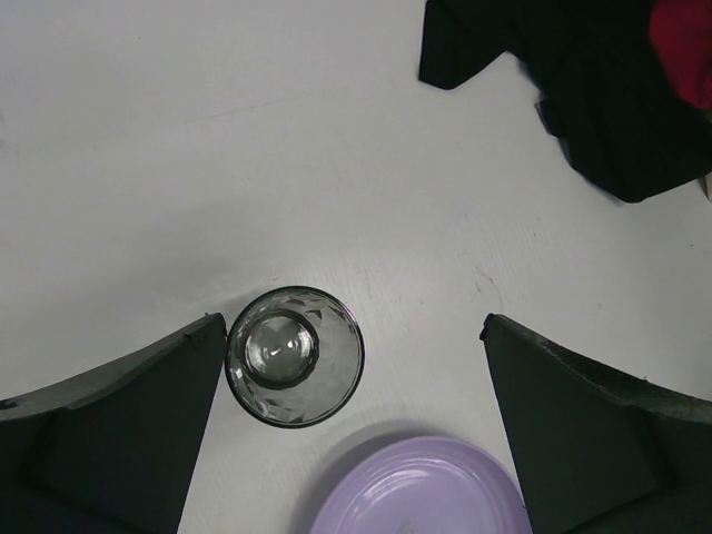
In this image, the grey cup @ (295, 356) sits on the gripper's left.
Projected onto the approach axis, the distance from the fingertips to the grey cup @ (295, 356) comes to 8.2 centimetres.
